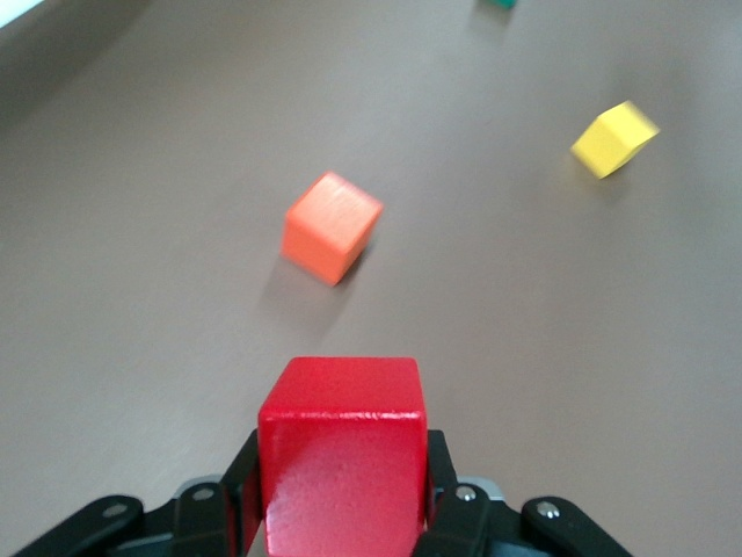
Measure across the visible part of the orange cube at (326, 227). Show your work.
True size: about 7.1 cm
Endpoints: (302, 268), (353, 185)
Size in the image = sqrt((353 - 302)^2 + (268 - 185)^2) = 97 px
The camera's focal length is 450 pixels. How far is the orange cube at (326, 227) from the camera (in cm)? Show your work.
Depth = focal length * true size / size in the image = 450 * 7.1 / 97 = 32.9 cm
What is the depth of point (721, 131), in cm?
58.9
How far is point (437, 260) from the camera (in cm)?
37.0
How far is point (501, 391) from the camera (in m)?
0.329
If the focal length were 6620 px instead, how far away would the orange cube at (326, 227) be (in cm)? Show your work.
Depth = focal length * true size / size in the image = 6620 * 7.1 / 97 = 484.6 cm
